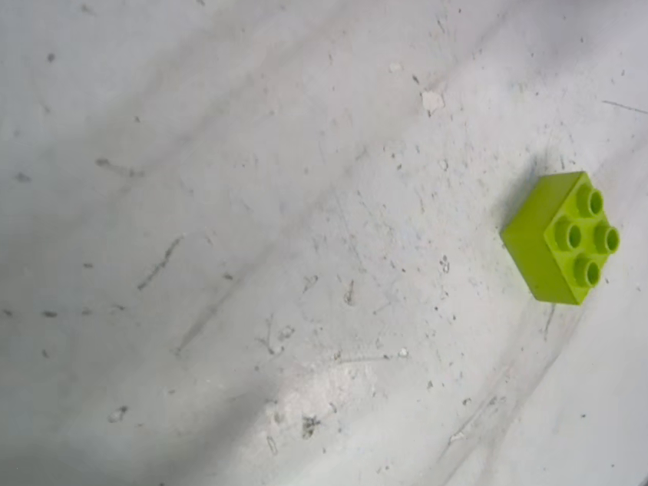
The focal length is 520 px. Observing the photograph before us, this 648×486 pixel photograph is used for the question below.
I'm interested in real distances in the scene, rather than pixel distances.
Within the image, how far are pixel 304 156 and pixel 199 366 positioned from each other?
0.054 m

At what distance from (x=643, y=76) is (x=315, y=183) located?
0.174 meters

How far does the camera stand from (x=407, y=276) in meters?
0.153

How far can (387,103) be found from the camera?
148 mm

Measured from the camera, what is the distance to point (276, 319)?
5.23 inches

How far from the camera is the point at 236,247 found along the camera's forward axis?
0.418ft

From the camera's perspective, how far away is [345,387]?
143mm

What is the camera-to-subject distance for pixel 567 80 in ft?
0.619

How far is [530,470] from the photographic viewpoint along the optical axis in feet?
0.595

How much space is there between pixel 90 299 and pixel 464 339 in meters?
0.108

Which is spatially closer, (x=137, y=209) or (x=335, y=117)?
(x=137, y=209)

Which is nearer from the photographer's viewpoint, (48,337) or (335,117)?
(48,337)

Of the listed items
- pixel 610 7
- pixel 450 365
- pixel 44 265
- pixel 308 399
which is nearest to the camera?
pixel 44 265

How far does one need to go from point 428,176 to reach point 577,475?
137 millimetres

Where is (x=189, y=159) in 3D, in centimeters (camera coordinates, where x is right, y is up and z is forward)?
(-2.9, 1.7, 12.2)

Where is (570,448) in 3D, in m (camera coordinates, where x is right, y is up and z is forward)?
(0.100, -0.078, 0.193)

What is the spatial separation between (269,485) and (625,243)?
0.176 metres

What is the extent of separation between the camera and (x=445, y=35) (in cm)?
15.8

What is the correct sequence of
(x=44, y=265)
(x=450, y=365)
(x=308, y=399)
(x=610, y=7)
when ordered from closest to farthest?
(x=44, y=265) → (x=308, y=399) → (x=450, y=365) → (x=610, y=7)

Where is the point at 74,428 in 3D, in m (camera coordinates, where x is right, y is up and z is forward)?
(-0.049, -0.035, 0.112)

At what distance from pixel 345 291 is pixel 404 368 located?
3.1 centimetres

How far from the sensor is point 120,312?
0.116m

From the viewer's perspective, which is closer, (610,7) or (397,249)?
(397,249)
